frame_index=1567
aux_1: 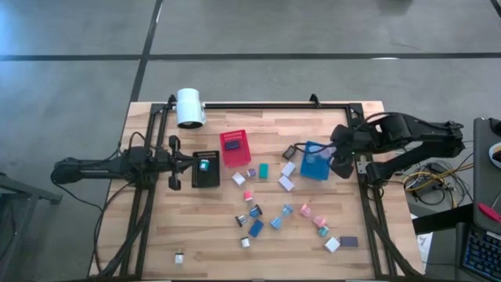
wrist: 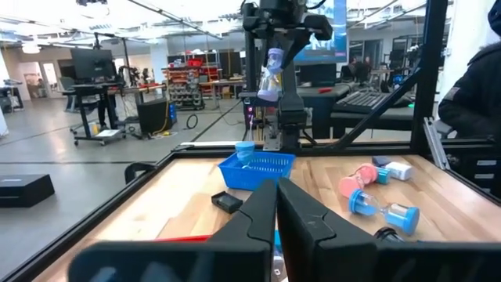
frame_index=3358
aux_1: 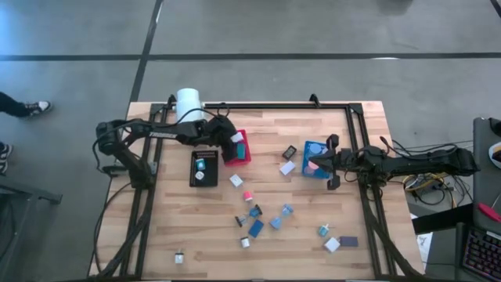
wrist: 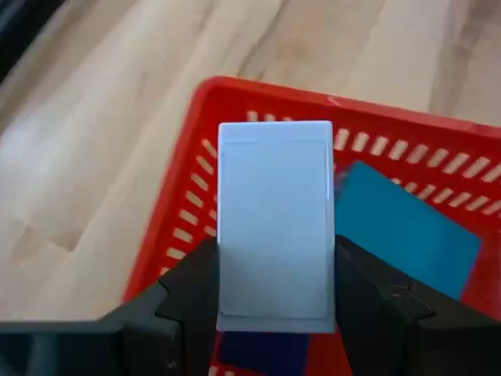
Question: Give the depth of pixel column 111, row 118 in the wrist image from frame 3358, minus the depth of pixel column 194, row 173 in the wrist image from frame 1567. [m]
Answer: -0.49 meters

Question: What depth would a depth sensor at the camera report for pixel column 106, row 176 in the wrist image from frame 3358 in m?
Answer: approx. 0.17 meters

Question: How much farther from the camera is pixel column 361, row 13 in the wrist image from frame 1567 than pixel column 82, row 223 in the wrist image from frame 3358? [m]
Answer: 4.29 meters

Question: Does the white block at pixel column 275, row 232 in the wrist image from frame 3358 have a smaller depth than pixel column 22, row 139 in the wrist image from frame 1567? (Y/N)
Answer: Y

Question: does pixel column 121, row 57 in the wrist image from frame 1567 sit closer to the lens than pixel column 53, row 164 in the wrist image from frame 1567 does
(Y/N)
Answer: N

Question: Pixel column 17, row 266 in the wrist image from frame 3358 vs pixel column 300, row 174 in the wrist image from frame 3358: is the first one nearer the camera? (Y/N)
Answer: N

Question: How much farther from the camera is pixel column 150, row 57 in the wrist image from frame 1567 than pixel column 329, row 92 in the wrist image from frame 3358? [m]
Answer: 5.00 meters

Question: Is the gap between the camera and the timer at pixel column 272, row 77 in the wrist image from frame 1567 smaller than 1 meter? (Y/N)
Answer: Y

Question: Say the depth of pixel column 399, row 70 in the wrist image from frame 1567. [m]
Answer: approx. 4.56 meters

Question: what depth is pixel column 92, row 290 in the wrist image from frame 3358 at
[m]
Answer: approx. 0.16 meters

